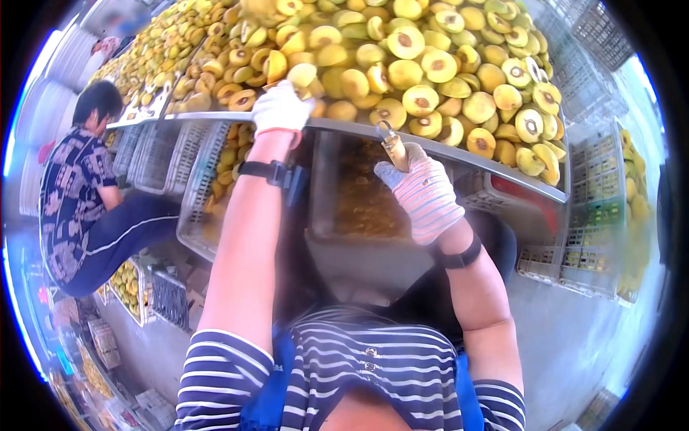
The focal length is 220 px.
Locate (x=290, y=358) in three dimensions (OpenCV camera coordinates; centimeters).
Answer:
(-5.2, 15.8, 19.8)

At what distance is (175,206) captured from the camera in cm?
61.6

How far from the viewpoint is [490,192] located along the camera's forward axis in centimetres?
51.6

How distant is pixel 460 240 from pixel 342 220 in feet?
1.759

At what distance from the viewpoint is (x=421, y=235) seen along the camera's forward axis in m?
0.272

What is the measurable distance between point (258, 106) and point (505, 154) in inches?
18.98

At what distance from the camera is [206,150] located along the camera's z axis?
67.4 cm

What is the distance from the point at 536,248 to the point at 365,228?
2.354 ft

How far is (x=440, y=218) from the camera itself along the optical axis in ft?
0.832

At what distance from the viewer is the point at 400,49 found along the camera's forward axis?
31.7 centimetres

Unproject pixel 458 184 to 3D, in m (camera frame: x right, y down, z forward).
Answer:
(0.469, -0.112, 0.760)

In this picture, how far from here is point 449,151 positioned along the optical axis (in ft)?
1.137

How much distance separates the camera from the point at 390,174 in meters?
0.287

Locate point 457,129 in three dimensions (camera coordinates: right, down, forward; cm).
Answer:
(22.2, -15.6, 34.5)

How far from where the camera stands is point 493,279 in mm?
247
